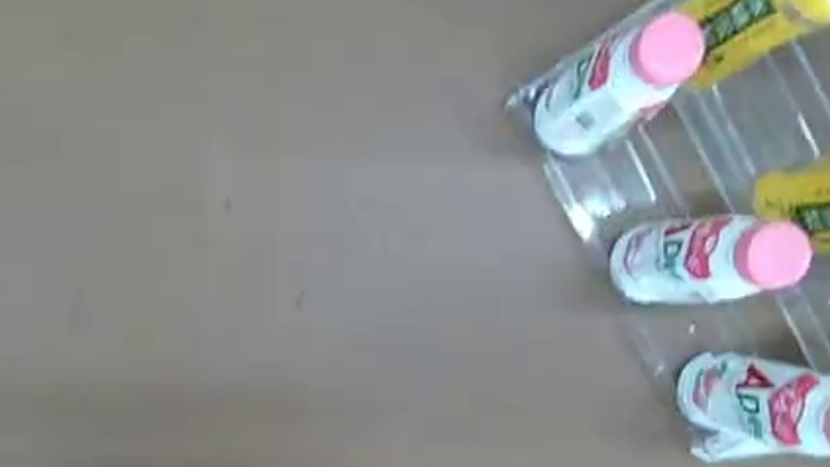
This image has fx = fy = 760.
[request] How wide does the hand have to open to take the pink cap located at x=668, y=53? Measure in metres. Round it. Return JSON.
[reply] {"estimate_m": 0.04}
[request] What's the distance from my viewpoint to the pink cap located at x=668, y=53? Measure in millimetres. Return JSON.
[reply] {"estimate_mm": 447}
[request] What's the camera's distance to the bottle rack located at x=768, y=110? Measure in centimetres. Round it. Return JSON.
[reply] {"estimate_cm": 58}
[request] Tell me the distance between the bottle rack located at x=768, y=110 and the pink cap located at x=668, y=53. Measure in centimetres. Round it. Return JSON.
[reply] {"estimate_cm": 19}
